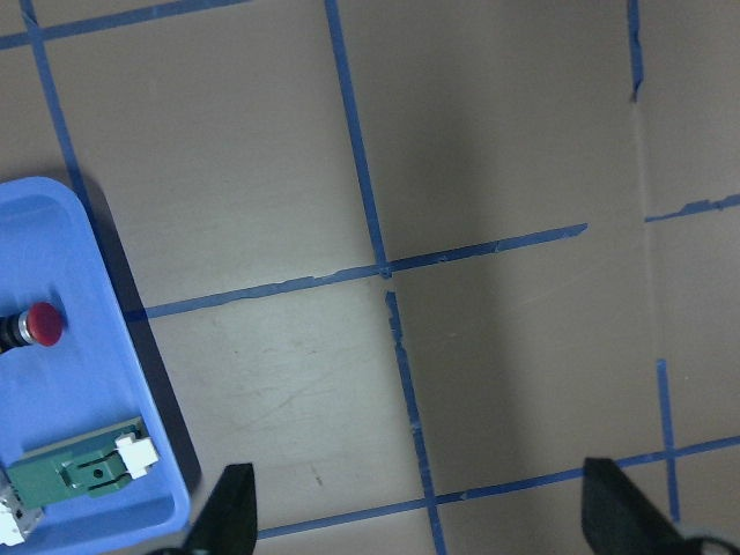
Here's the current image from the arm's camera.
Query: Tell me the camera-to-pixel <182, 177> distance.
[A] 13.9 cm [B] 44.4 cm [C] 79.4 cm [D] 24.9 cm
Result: B
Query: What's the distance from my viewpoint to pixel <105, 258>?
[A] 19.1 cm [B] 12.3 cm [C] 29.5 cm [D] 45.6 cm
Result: D
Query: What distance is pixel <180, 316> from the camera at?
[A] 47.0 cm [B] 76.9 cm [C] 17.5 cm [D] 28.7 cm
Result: A
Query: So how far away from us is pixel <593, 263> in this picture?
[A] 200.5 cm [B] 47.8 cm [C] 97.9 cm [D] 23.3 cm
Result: B
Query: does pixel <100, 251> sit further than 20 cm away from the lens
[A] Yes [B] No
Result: A
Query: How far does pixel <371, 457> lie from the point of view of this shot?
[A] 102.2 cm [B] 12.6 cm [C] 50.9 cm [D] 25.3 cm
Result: C
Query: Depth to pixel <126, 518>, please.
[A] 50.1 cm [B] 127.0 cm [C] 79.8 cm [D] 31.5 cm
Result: A
